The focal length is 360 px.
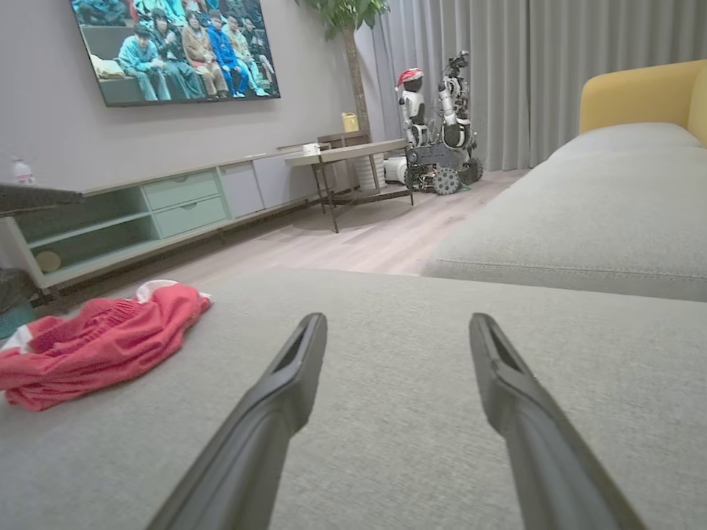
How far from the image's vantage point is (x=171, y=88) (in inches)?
89.76

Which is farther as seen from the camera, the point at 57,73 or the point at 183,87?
the point at 183,87

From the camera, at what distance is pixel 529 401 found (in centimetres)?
7.2

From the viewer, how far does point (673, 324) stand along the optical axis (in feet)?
0.785

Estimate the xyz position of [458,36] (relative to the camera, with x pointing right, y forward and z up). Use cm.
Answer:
(96.7, 338.1, 209.7)

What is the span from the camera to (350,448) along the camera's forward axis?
193mm

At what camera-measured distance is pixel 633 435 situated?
0.156 meters

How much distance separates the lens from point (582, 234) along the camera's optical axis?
0.504 meters

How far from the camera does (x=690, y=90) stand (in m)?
1.862

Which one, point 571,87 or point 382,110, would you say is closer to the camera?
point 571,87

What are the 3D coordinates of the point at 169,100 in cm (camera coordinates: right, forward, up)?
(-105.3, 227.7, 94.7)

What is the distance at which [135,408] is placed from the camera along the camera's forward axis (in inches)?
11.08

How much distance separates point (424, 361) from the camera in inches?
9.89

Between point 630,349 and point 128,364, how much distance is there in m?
0.389

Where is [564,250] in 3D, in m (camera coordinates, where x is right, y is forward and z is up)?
(0.301, 0.491, 0.022)

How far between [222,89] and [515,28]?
2455 millimetres

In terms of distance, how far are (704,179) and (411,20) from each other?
3642 millimetres

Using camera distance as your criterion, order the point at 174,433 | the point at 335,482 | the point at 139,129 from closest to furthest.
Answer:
1. the point at 335,482
2. the point at 174,433
3. the point at 139,129

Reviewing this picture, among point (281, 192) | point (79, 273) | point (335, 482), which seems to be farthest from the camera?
point (281, 192)

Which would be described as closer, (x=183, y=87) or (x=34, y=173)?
(x=34, y=173)

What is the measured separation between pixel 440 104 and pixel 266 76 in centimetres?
127.3

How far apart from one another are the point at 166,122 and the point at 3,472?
7.951 ft

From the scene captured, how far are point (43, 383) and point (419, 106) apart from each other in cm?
369.2
